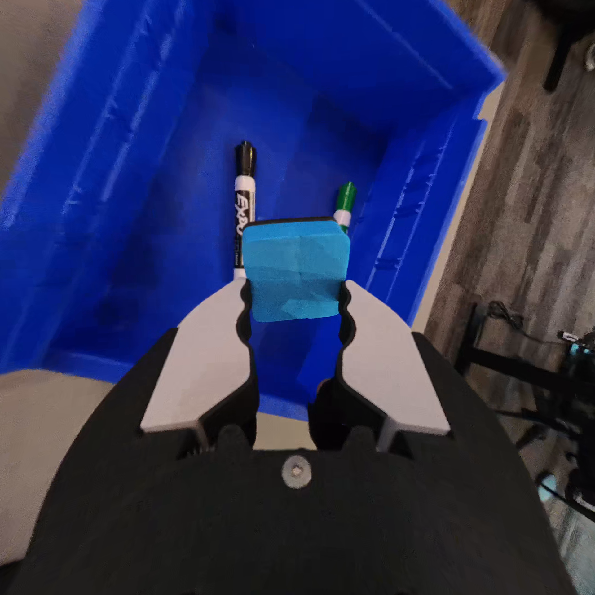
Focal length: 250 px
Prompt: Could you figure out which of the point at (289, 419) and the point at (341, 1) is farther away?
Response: the point at (289, 419)

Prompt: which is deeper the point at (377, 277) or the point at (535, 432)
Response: the point at (535, 432)

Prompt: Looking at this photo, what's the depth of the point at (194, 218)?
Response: around 8.3 inches

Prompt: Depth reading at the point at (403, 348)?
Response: around 3.4 inches

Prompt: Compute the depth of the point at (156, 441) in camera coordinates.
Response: around 2.3 inches

